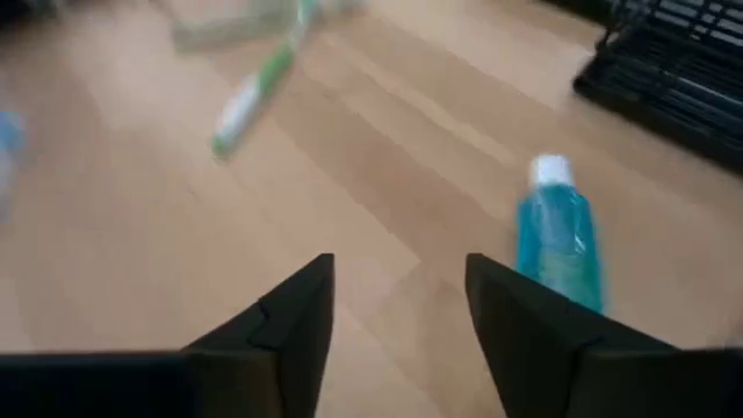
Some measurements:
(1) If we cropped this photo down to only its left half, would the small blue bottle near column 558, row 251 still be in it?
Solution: no
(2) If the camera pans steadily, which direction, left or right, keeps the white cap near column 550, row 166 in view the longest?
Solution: right
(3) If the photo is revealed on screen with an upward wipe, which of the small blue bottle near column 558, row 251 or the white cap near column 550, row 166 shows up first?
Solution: the small blue bottle
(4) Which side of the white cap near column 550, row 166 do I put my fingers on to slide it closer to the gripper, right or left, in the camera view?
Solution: right
